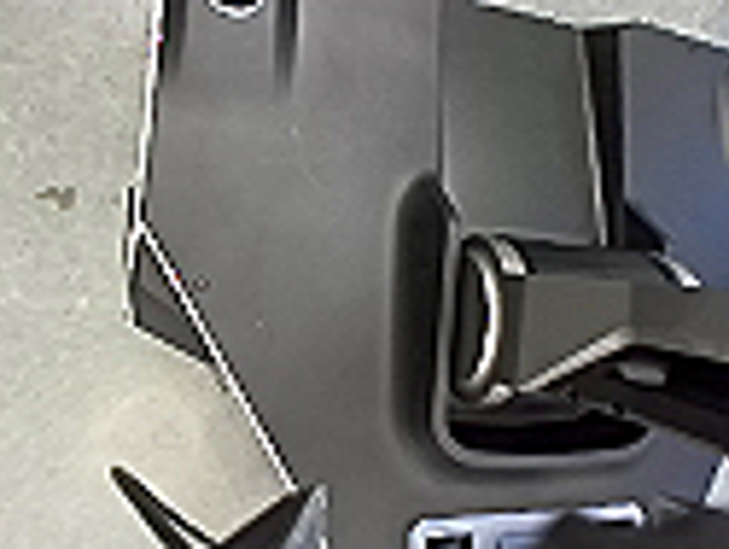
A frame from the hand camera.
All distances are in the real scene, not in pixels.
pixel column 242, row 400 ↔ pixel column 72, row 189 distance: 43.9cm
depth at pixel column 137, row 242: 38.6cm
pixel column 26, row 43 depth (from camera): 64.6cm
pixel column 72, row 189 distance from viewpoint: 66.8cm
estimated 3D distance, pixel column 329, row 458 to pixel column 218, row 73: 29.8cm
